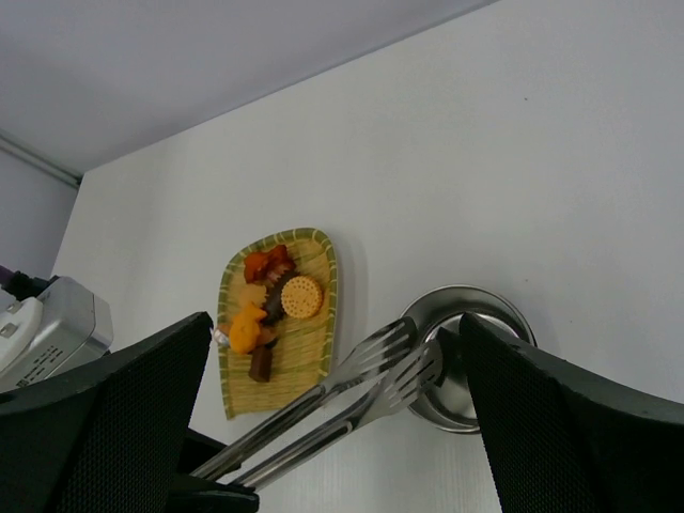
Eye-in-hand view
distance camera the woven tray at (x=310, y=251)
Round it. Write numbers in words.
fifty centimetres
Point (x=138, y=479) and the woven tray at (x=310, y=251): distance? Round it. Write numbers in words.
forty-one centimetres
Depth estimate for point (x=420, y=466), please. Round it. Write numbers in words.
thirty-seven centimetres
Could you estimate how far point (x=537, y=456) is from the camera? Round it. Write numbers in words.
nine centimetres
